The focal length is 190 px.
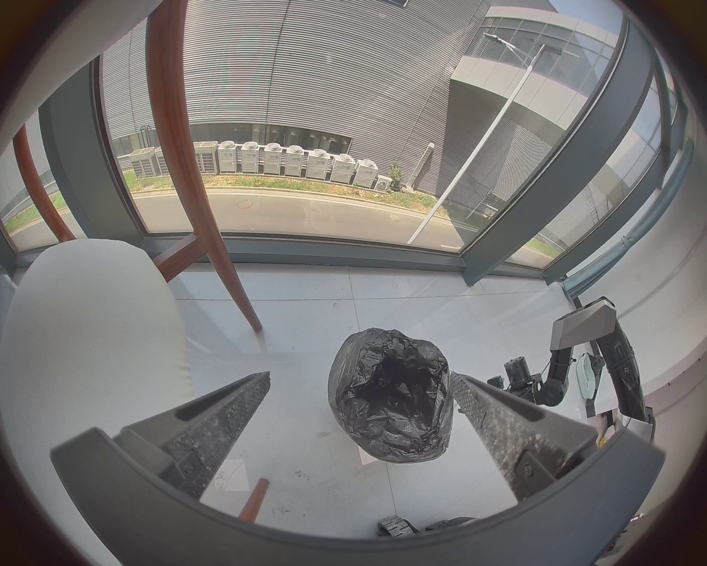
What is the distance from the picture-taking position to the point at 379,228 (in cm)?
73.4

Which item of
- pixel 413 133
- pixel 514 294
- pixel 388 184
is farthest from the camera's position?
pixel 514 294

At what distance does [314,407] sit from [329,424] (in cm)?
6.2

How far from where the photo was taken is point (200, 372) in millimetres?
394

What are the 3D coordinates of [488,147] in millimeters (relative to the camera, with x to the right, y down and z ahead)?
(432, -431, 450)

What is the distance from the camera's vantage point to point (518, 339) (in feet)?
2.777

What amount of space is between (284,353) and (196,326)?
0.273m

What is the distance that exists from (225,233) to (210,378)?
0.468m

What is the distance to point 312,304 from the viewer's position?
0.607 meters

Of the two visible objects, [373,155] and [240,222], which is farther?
[240,222]

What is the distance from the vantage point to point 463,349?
69.6 centimetres

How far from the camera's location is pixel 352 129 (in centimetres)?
39.8

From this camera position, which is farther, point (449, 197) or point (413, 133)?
point (449, 197)

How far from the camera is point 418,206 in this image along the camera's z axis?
0.654m

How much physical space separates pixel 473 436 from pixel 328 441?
532mm

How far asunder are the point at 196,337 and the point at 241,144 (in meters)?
0.533

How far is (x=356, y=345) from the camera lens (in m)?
0.333

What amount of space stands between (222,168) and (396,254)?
2.265ft

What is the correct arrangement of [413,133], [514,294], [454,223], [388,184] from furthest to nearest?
[514,294]
[454,223]
[388,184]
[413,133]

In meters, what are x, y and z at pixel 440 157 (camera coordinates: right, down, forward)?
(0.264, -0.381, 0.485)

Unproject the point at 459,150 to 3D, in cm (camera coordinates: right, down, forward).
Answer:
(32.3, -40.2, 46.5)

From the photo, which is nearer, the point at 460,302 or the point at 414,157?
the point at 414,157

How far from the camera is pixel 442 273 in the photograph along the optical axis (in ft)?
2.973
